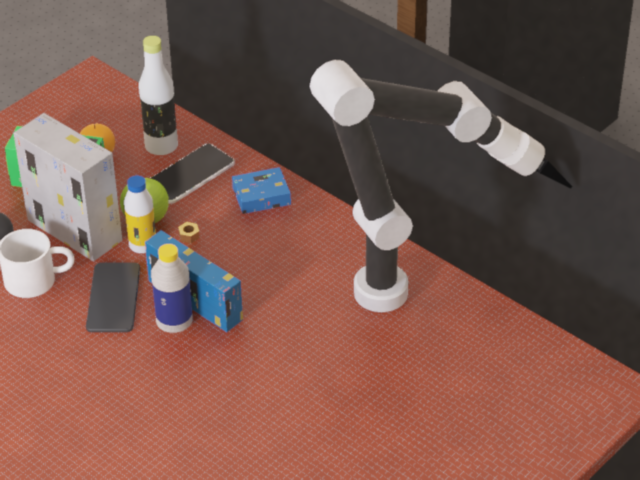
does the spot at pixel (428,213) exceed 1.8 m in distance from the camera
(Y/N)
Y
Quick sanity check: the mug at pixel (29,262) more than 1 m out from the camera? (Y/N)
Y
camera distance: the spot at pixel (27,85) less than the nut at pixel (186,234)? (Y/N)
N
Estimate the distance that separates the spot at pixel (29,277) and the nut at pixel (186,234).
0.28 m
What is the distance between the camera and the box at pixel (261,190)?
3.04 m
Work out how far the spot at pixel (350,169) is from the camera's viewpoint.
2.67 m
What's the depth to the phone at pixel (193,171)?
3.11 m
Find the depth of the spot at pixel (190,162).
3.13 m
